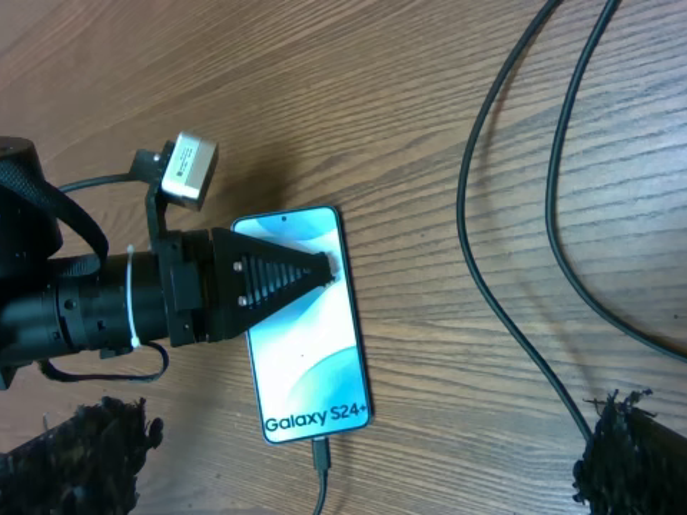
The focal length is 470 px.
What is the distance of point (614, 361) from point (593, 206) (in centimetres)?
8.2

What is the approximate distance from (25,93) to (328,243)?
0.566 meters

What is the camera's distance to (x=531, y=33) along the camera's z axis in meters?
0.250

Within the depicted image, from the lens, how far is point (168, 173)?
286 millimetres

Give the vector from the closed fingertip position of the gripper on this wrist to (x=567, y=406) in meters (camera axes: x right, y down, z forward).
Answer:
(0.107, 0.041, 0.132)

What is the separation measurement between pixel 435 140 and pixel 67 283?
0.230m

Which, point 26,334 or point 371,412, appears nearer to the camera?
point 26,334

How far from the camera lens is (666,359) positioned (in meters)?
0.220

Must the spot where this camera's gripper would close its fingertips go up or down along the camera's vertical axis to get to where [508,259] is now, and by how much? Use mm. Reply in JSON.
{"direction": "up", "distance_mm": 33}

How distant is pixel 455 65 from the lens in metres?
0.278

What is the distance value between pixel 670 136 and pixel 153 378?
47.8 centimetres

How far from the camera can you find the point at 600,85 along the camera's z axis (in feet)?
0.759

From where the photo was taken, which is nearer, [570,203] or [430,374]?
[570,203]

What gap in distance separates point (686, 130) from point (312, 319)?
0.243 metres

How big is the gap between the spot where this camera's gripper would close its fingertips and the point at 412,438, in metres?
0.236

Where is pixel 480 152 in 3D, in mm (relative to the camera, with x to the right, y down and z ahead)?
(82, -63, 272)

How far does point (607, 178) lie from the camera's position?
0.232 m

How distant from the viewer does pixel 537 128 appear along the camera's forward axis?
252mm

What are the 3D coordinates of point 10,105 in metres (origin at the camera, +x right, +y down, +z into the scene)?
(-0.464, -0.214, 0.674)

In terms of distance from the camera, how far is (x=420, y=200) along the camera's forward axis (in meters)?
0.298

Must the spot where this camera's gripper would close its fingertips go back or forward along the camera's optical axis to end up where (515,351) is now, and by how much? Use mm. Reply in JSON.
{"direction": "forward", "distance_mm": 171}

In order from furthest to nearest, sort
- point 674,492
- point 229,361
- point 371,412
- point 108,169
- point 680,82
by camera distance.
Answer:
point 108,169, point 229,361, point 371,412, point 680,82, point 674,492

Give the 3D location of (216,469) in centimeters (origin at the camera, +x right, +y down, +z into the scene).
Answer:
(-11.7, 19.8, 43.9)

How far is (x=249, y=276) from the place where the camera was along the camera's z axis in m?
0.293

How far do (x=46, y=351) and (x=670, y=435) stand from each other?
11.61 inches

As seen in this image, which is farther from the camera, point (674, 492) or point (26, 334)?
point (26, 334)

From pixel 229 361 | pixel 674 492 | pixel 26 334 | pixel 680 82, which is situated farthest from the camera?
pixel 229 361
